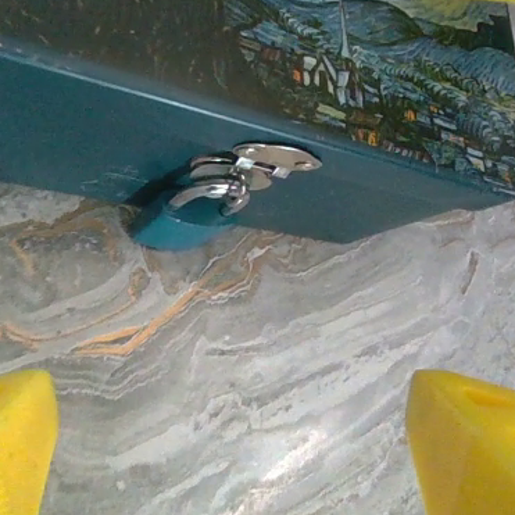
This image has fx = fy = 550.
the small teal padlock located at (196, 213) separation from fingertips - 7.1 cm.
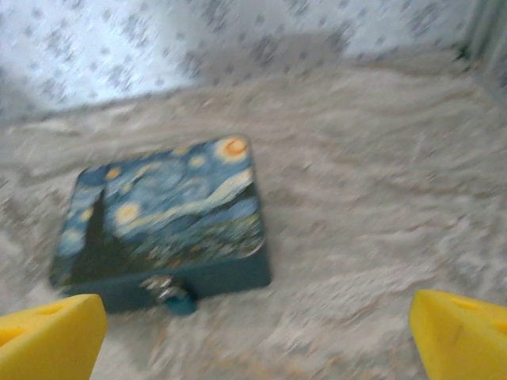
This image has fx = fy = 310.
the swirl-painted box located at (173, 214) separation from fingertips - 17.8 cm.
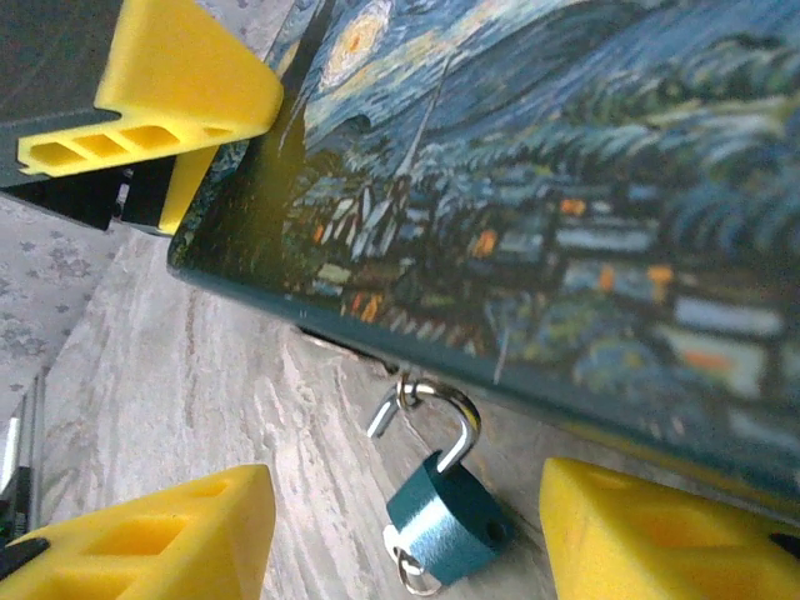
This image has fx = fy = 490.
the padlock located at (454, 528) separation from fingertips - 2.2 cm.
